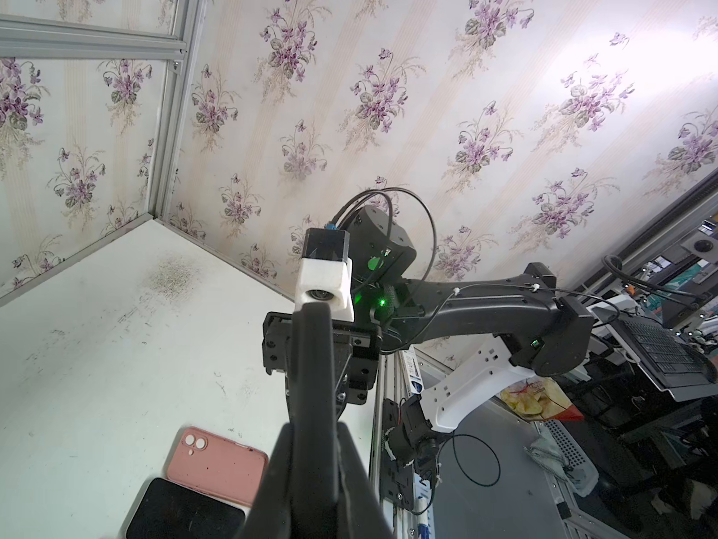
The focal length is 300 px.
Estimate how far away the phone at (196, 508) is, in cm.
40.4
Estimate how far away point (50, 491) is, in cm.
38.4
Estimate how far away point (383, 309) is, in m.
0.338
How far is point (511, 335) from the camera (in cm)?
46.3
